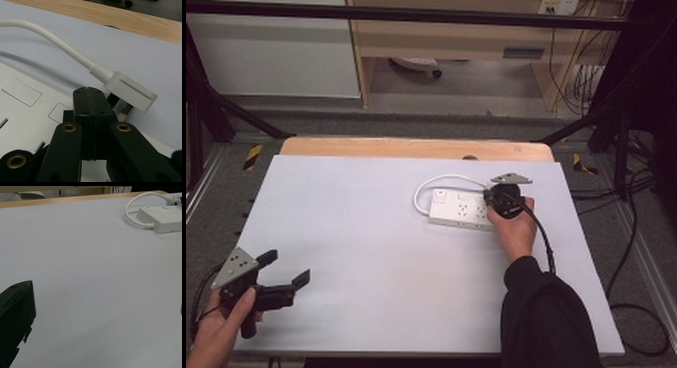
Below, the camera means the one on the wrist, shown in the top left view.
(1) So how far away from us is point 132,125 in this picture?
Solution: The z-distance from the camera to point 132,125 is 7.4 centimetres.
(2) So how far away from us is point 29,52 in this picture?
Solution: The z-distance from the camera to point 29,52 is 18.3 centimetres.
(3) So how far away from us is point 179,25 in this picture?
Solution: The z-distance from the camera to point 179,25 is 28.9 centimetres.
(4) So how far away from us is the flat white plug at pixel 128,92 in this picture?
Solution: The z-distance from the camera to the flat white plug at pixel 128,92 is 12.2 centimetres.
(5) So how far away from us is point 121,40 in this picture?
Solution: The z-distance from the camera to point 121,40 is 21.3 centimetres.
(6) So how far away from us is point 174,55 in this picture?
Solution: The z-distance from the camera to point 174,55 is 20.6 centimetres.
